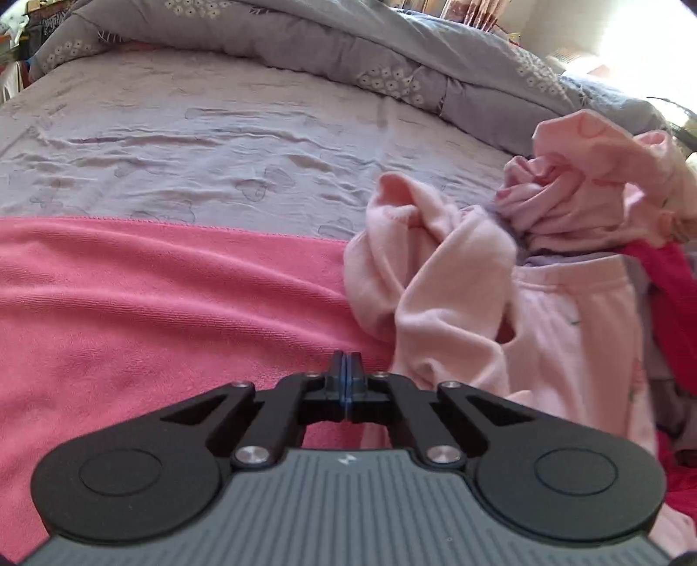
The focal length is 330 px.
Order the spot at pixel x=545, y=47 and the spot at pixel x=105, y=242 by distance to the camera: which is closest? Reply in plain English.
The spot at pixel x=105, y=242 is closer to the camera.

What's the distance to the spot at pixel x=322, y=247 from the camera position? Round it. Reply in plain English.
Close to 23 cm.

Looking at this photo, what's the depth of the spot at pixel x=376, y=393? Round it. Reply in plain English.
It's about 10 cm away.

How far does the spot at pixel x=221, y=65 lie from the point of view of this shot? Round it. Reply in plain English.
Looks like 46 cm.

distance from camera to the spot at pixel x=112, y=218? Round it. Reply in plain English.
About 19 cm from the camera.

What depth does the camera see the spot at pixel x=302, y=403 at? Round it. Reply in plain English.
Approximately 9 cm.

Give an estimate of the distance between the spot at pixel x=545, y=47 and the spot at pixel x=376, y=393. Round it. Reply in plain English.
approx 224 cm

